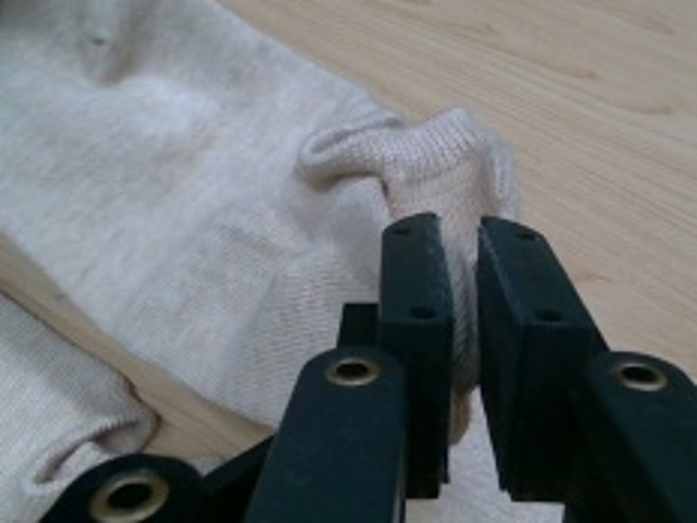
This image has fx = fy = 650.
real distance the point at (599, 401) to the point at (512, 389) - 1.3cm
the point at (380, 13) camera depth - 28.2cm
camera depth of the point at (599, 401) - 6.6cm
